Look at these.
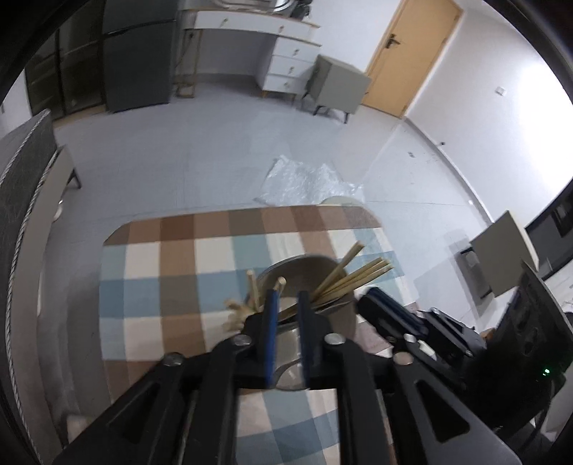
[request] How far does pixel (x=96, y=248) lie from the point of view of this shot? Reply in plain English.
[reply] Depth: 59.0cm.
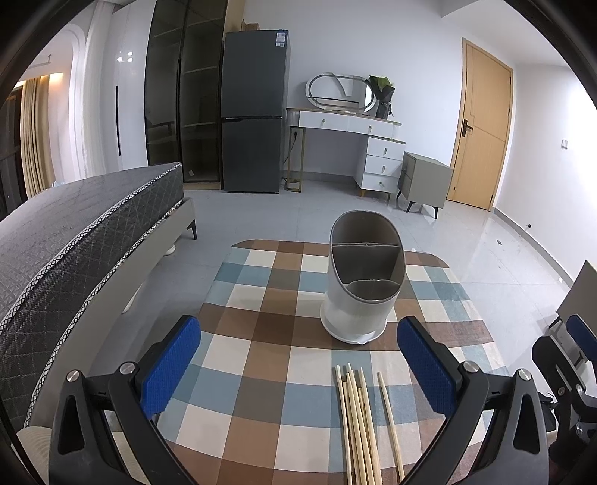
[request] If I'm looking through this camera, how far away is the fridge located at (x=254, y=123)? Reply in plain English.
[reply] Around 152.9cm.
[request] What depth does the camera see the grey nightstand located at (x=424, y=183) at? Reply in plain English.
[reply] The camera is 160.7cm from the grey nightstand located at (x=424, y=183).
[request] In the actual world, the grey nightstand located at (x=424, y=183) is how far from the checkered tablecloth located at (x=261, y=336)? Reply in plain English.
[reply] They're about 180.5cm apart.
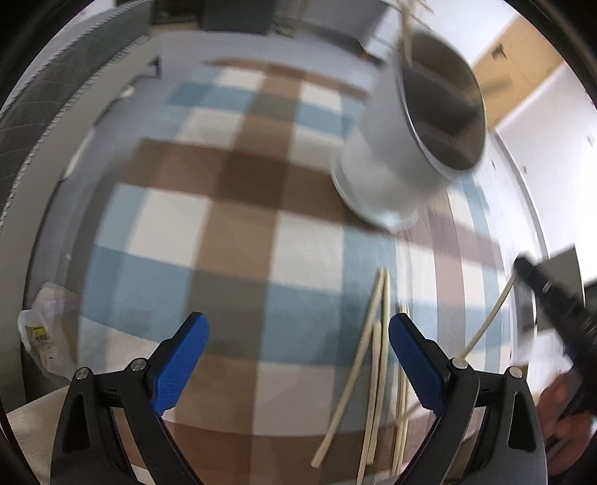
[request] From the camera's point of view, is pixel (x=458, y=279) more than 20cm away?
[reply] Yep
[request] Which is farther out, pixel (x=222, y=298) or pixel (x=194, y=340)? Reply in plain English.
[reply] The more distant is pixel (x=222, y=298).
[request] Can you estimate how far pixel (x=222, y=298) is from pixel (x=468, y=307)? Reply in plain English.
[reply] I get 29.8cm.
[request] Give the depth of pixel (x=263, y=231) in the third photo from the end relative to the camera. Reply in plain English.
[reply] 39.8cm.
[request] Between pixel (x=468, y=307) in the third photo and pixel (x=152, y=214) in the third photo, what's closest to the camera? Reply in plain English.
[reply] Should be pixel (x=152, y=214) in the third photo.
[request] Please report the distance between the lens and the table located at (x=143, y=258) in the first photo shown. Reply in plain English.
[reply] 30.8cm or so.
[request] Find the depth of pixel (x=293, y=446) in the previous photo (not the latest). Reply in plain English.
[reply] It's 20.6cm away.
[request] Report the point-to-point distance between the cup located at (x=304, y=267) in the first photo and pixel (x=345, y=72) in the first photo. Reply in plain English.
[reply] About 164.7cm.
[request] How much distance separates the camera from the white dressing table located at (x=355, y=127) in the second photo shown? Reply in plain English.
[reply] About 158.1cm.
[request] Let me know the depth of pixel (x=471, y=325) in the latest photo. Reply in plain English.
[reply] Roughly 23.4cm.
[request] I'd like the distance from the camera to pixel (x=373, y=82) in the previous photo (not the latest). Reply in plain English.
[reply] Close to 159.6cm.
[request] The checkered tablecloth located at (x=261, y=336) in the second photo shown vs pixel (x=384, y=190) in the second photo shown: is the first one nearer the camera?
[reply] Yep
